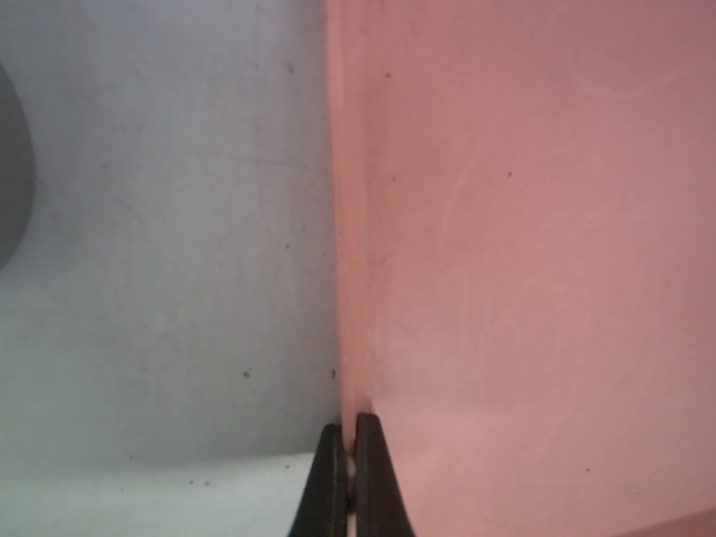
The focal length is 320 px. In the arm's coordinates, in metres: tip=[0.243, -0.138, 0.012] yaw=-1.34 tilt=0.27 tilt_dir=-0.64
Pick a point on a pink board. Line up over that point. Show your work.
Pink board: pixel (549, 111)
Spot straight below the gripper: (326, 432)
Offset right in the picture ≈ 0.053 m
Offset up in the picture ≈ 0.084 m
Picture right, in the arm's axes = (cos(yaw), sin(yaw)) = (cos(-1.34), sin(-1.34)) = (0.229, -0.973)
Picture up, in the arm's axes = (-sin(yaw), cos(yaw)) = (0.973, 0.229)
Move = offset right × picture right + offset up × picture up = 0.053 × (0.229, -0.973) + 0.084 × (0.973, 0.229) = (0.094, -0.032) m
New position = tip + move = (0.243, -0.138) + (0.094, -0.032) = (0.337, -0.170) m
Length of the move = √(0.094² + (-0.032)²) = 0.099 m
Lined up already (within 0.02 m)? 0.099 ≥ 0.02, so no
